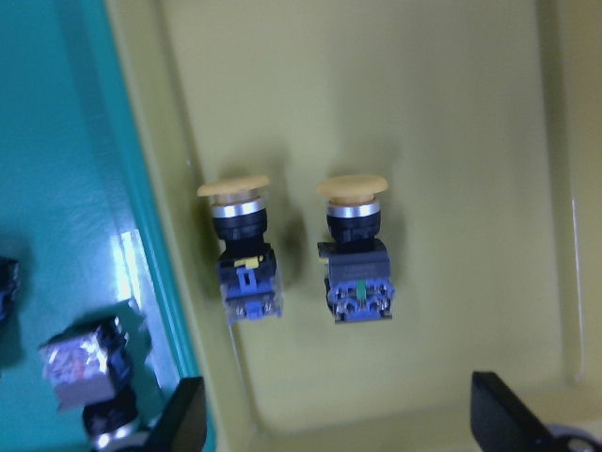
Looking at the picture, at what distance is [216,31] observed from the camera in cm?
26.6

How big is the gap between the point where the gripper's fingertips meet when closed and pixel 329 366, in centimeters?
14.7

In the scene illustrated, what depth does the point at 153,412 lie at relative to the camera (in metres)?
0.303

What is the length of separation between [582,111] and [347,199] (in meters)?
0.152

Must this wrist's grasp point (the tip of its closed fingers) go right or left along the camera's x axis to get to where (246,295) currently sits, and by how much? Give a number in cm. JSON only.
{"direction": "left", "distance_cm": 4.3}

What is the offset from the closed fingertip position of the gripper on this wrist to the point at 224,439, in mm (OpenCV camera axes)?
(-58, 68, 97)

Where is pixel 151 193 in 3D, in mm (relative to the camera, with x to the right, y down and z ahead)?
(-81, -17, 235)

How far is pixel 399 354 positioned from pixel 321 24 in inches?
8.62

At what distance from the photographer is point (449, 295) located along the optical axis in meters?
0.290

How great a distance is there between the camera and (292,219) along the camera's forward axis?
11.13 inches

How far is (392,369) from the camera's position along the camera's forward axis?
30.0 cm

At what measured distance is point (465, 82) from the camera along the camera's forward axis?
26.8 cm

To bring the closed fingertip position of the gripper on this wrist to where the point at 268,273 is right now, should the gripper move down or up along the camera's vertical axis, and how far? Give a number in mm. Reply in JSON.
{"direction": "up", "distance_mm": 31}

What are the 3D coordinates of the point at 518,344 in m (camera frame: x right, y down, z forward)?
(0.146, 0.080, 0.296)

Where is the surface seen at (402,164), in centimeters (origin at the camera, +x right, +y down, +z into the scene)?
(6.2, -3.9, 27.6)

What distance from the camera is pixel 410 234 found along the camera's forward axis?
28.3cm

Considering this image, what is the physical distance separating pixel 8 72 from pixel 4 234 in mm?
103

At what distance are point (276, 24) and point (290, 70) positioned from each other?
1.13 inches

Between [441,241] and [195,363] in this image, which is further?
[441,241]

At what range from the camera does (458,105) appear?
0.270 metres

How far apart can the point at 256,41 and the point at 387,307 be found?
17.6cm

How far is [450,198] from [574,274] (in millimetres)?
98

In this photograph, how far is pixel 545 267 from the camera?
0.287 meters

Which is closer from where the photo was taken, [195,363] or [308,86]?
[195,363]

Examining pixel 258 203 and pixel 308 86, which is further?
pixel 308 86
